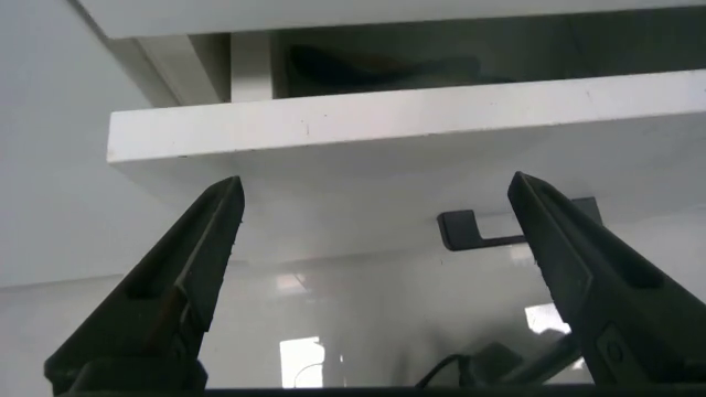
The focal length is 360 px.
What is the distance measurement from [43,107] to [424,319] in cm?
58.1

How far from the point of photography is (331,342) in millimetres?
610

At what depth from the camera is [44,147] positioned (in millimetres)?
219

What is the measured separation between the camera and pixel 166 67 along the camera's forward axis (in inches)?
6.81

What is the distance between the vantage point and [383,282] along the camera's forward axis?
64.1cm

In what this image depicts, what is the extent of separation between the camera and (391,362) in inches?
23.76

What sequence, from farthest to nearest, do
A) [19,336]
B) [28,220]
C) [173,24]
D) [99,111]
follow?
[19,336], [28,220], [99,111], [173,24]

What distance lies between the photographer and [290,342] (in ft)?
1.98

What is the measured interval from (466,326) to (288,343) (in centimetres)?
30.5

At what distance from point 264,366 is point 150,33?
559 mm

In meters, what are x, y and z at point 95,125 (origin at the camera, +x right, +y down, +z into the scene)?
(-0.147, -0.047, 0.206)

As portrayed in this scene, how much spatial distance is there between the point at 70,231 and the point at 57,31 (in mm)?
287

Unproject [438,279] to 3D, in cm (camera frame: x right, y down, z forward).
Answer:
(15.6, 13.1, 64.6)

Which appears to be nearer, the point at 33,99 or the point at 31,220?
the point at 33,99

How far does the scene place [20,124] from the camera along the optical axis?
0.20 meters

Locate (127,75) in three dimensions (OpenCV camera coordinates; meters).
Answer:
(-0.108, -0.063, 0.173)

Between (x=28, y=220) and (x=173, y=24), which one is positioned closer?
(x=173, y=24)

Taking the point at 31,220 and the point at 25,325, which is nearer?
the point at 31,220

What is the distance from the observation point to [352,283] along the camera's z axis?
0.64 metres

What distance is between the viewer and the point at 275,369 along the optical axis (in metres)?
0.59

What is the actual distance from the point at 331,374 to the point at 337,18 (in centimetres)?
56.7

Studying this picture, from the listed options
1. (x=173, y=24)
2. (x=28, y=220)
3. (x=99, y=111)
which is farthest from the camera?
(x=28, y=220)

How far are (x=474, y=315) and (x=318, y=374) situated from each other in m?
0.29
